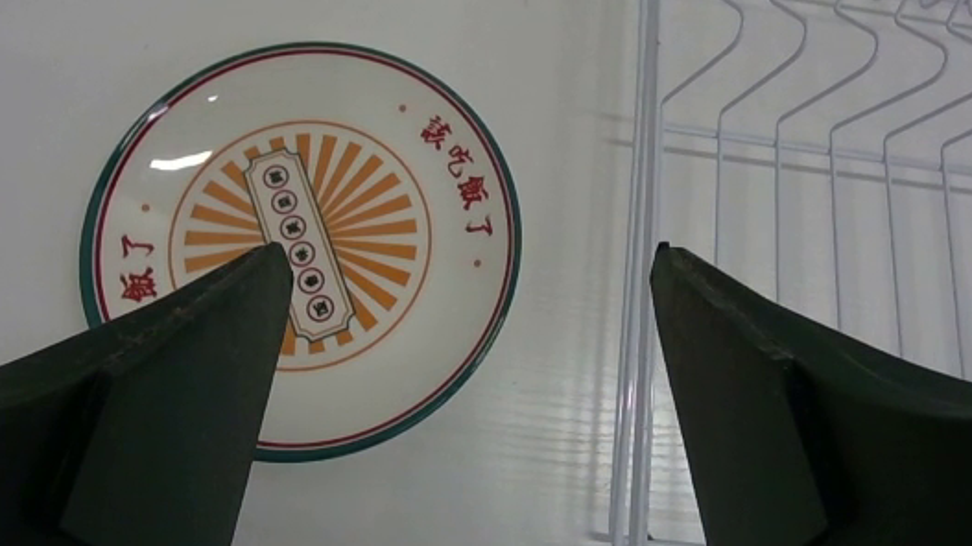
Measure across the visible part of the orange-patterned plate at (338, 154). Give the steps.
Real span ≈ 20.1 cm
Edge pixels: (149, 111), (474, 366)
Span in pixels = √((474 - 149)² + (366 - 111)²) = 413 px
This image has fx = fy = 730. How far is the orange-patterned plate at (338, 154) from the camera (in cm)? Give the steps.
Distance = focal length · real span / span in pixels = 730 · 20.1 / 413 = 35.5 cm
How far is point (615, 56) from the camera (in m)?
0.41
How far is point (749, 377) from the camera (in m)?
0.10
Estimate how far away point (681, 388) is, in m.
0.13
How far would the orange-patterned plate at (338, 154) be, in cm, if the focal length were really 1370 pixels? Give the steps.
Distance = focal length · real span / span in pixels = 1370 · 20.1 / 413 = 66.7 cm
